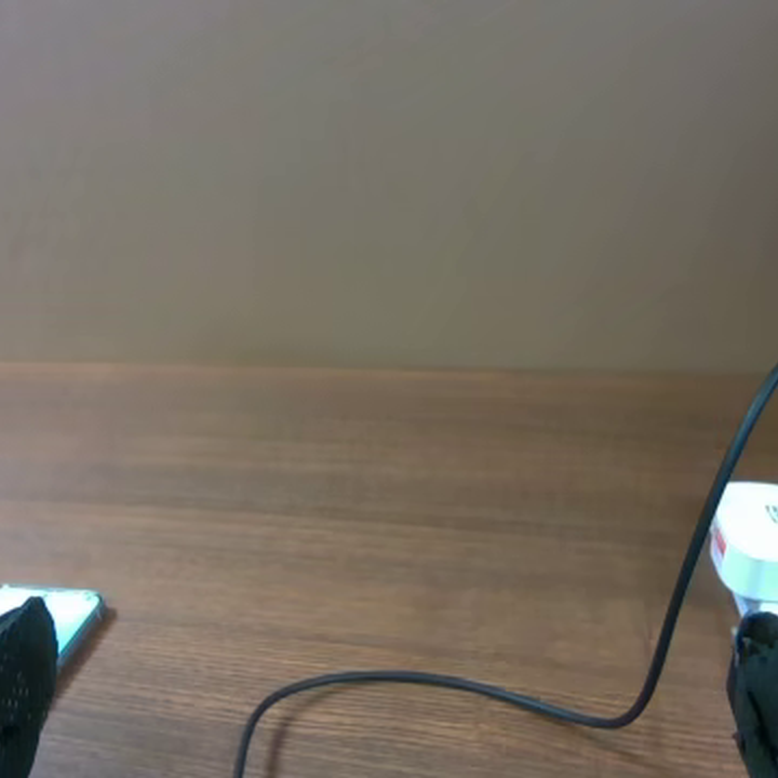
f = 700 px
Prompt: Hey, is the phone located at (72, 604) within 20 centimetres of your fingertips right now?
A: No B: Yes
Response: A: No

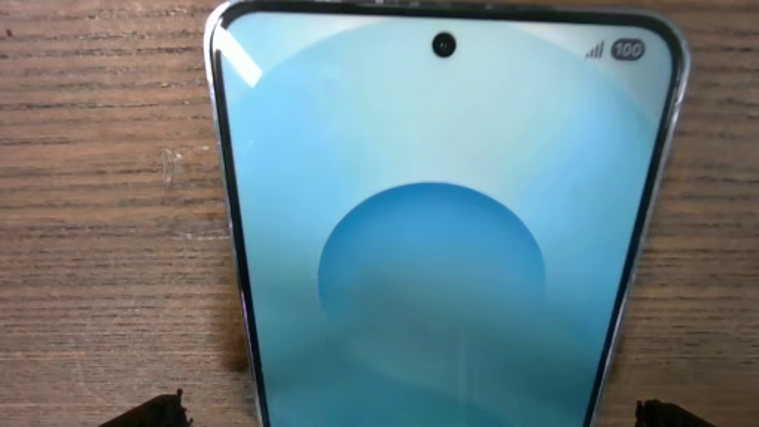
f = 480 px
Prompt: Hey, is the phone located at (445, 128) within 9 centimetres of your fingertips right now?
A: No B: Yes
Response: B: Yes

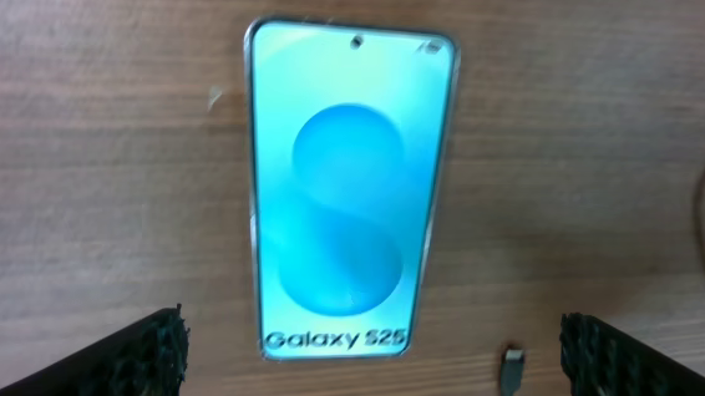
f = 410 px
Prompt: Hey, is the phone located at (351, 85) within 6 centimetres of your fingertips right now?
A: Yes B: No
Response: B: No

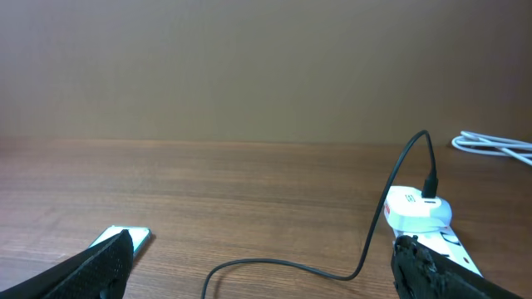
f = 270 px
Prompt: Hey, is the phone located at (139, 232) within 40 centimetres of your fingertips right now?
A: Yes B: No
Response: A: Yes

